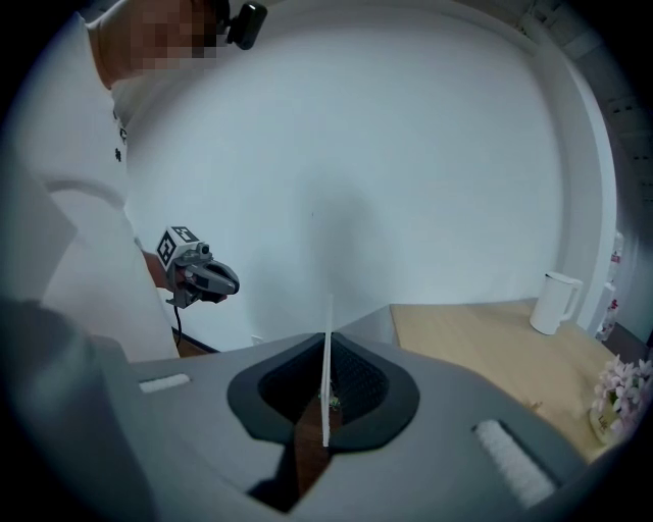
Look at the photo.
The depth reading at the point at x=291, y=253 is 0.696 m.
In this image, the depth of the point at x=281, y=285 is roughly 0.751 m.
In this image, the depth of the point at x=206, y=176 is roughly 0.699 m.
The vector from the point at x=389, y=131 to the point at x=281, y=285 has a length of 0.839 m.
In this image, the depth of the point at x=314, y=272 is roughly 0.693 m.
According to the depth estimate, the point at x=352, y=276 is 0.657 m from the camera.
